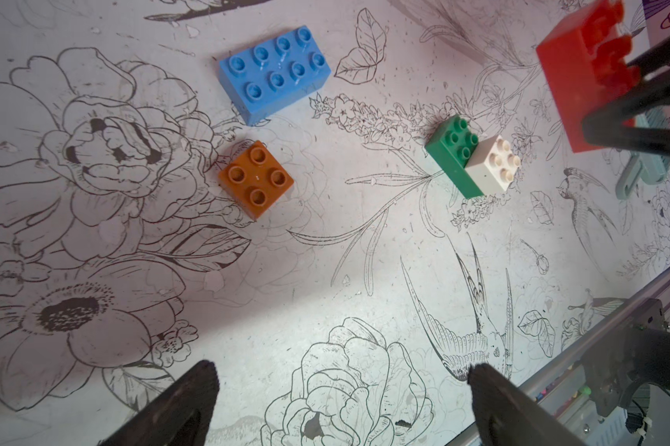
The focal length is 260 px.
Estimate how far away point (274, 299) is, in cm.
17.4
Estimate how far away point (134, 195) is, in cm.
14.7
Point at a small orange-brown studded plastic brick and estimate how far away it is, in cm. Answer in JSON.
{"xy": [254, 179], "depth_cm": 15.4}
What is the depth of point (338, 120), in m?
0.199
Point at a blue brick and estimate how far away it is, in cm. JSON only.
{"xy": [270, 75], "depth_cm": 15.7}
